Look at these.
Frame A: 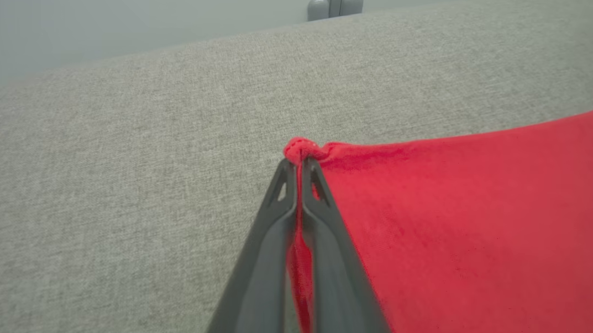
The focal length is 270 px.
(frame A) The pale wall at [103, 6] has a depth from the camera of 395 mm.
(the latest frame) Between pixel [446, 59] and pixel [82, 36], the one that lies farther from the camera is pixel [82, 36].
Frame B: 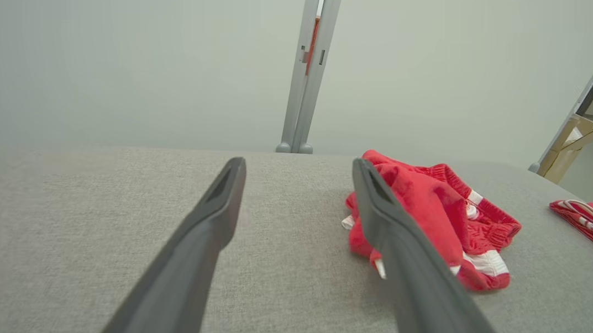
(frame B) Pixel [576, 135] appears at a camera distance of 996 mm.
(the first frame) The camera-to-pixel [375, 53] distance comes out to 183 mm.
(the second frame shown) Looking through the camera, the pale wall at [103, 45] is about 533 mm away.
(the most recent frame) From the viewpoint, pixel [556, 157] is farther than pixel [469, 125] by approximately 178 mm.
